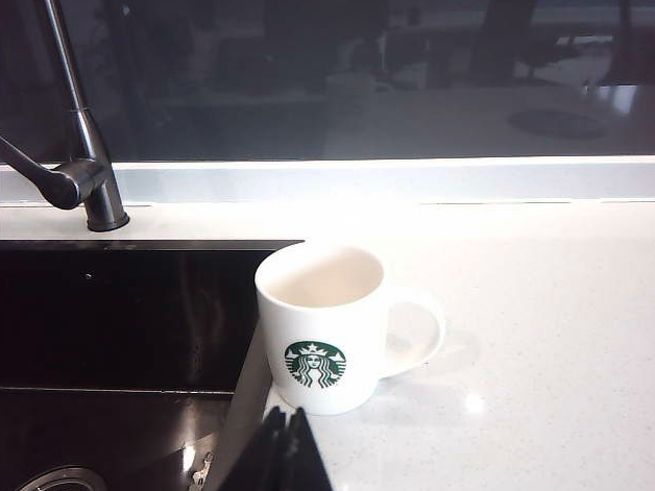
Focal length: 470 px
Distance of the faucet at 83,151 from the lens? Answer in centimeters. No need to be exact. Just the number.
55
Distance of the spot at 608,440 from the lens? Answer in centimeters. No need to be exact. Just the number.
29
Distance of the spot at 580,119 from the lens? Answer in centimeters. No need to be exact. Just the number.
58
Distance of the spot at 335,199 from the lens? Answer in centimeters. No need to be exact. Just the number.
62
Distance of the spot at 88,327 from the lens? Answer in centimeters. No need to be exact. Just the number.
57
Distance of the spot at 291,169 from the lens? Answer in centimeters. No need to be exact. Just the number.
61
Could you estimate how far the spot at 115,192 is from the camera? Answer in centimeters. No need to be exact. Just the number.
58
